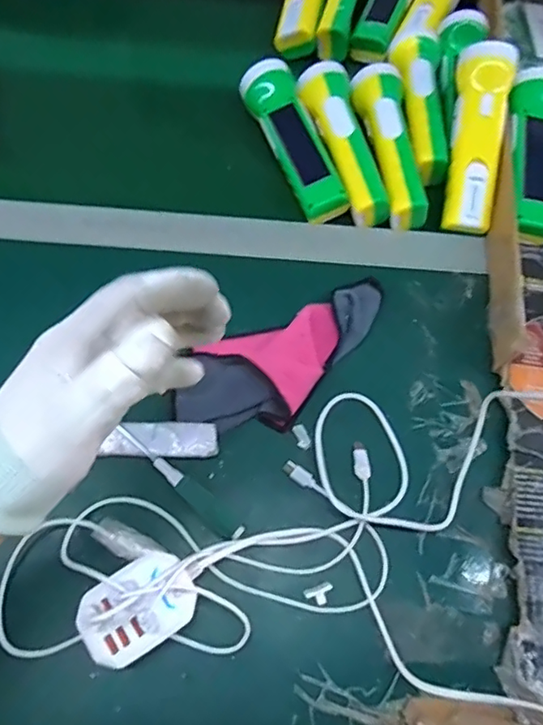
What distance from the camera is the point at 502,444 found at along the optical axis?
445 mm

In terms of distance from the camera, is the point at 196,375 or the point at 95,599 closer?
the point at 196,375

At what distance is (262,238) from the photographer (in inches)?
20.45

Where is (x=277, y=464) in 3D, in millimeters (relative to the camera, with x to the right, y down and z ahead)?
(5, 78, 434)

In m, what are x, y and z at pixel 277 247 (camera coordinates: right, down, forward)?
(0.006, -0.106, 0.517)

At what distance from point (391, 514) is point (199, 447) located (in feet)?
0.501

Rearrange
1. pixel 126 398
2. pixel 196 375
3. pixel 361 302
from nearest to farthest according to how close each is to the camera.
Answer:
pixel 126 398, pixel 196 375, pixel 361 302

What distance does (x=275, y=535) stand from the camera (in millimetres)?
407

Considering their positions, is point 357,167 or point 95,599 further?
point 357,167

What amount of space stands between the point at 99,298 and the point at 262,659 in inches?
10.71

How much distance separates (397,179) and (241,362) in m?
0.229

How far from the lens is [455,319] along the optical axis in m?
0.493

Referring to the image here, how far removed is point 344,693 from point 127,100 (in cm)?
70.2

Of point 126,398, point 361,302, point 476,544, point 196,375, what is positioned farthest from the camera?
point 361,302

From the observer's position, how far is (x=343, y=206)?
1.718ft

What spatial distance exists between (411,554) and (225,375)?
19.4 cm

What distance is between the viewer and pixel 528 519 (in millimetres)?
419

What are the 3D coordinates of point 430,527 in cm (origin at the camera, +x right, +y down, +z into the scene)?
(11.9, 12.3, 42.0)

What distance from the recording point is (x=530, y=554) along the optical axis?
408mm

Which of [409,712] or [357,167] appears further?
[357,167]

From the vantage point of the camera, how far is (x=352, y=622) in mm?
392

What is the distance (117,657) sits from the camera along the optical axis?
35.8cm

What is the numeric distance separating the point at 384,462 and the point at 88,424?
264 mm
